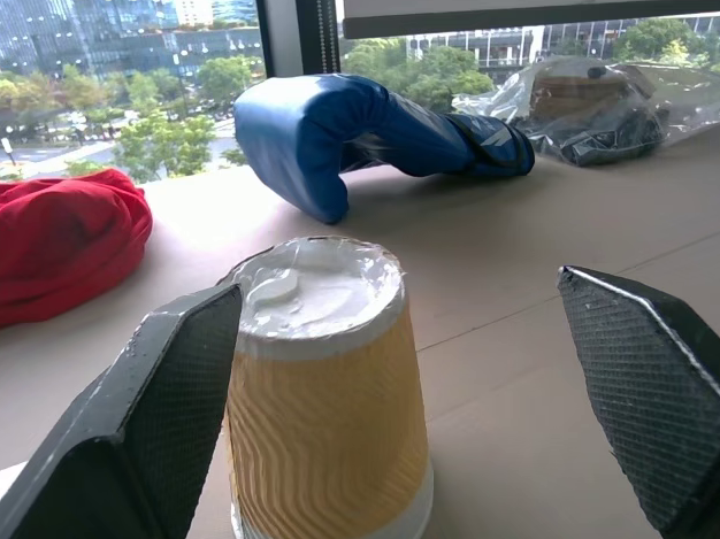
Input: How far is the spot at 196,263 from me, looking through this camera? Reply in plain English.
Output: It's 12.3 inches away.
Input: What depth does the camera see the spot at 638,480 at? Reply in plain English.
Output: The spot at 638,480 sits about 2.9 inches away.
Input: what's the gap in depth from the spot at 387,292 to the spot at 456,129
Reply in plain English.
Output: Estimated 11.1 inches.
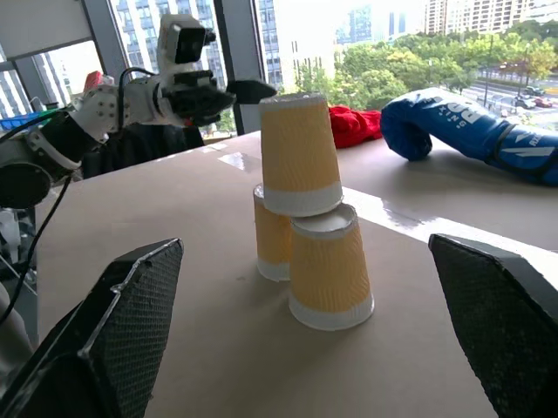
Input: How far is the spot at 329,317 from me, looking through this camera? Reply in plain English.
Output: It's 10.3 inches away.
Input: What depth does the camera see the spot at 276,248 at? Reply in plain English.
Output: The spot at 276,248 sits about 12.7 inches away.
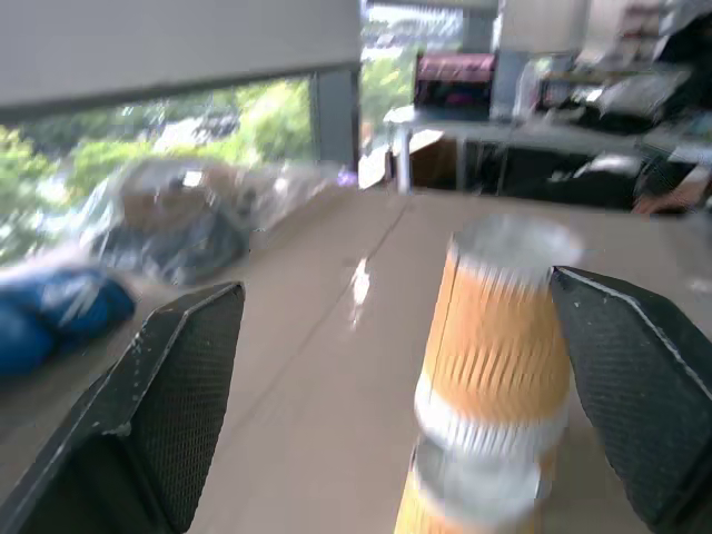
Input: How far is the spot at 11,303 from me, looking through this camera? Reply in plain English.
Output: It's 13.1 inches away.
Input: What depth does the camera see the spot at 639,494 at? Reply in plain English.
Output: The spot at 639,494 sits about 2.8 inches away.
